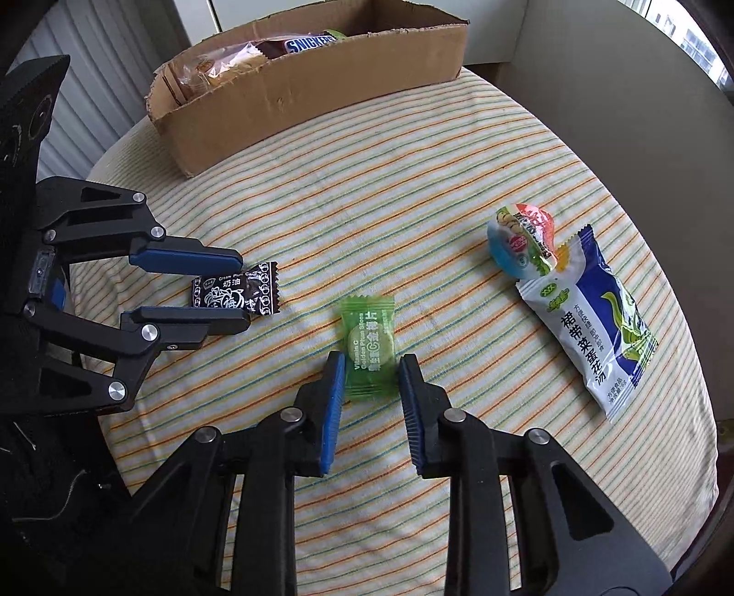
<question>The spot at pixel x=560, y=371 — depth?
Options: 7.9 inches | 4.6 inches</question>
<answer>4.6 inches</answer>
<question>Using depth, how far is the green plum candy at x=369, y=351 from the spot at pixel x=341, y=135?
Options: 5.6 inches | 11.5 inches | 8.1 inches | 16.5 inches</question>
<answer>5.6 inches</answer>
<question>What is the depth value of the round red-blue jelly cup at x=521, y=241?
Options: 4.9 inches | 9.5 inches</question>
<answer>4.9 inches</answer>
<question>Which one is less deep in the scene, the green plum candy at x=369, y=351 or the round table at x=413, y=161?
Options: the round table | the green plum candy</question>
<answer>the green plum candy</answer>
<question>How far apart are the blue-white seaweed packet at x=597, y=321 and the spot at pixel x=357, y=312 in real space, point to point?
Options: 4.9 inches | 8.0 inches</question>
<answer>4.9 inches</answer>
